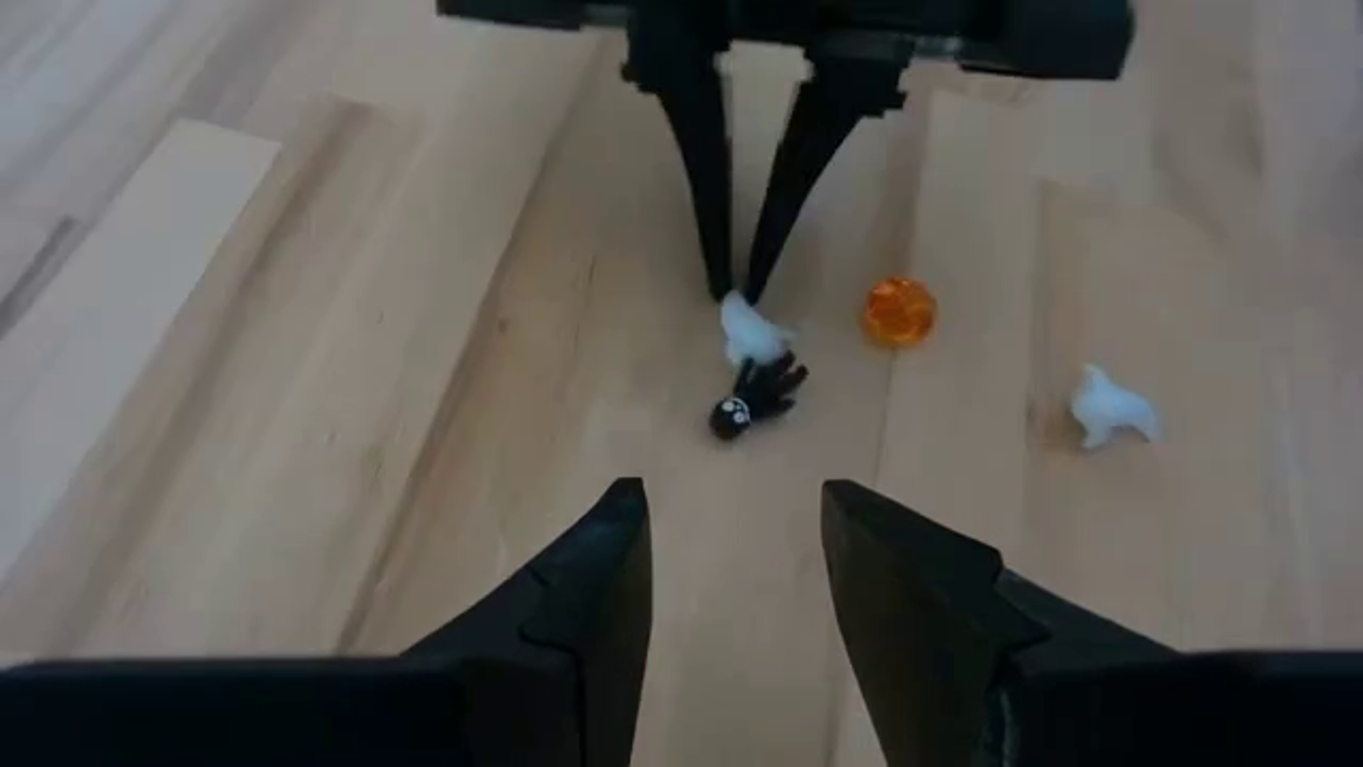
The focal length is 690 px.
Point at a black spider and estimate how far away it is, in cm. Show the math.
Location: (769, 382)
Edge pixels: (742, 367), (769, 418)
Size in the image = √((769 - 742)² + (418 - 367)²) = 58 px
Actual size ≈ 1.9 cm
Depth = focal length · actual size / size in the image = 690 · 1.9 / 58 = 22.6 cm
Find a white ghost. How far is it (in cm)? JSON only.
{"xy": [1110, 408], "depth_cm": 22.5}
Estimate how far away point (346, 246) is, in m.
0.237
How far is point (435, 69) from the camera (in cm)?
27.1
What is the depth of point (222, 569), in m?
0.194
